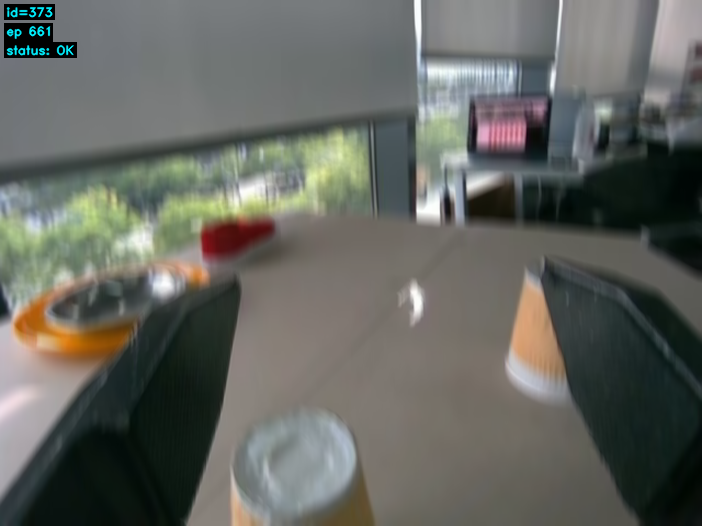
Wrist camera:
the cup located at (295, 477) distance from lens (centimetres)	17.2
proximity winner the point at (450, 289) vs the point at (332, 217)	point at (450, 289)
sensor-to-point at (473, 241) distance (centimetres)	67.2
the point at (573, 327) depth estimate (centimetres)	8.9
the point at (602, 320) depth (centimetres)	7.8
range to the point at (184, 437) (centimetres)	7.0
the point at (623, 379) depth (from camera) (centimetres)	7.2
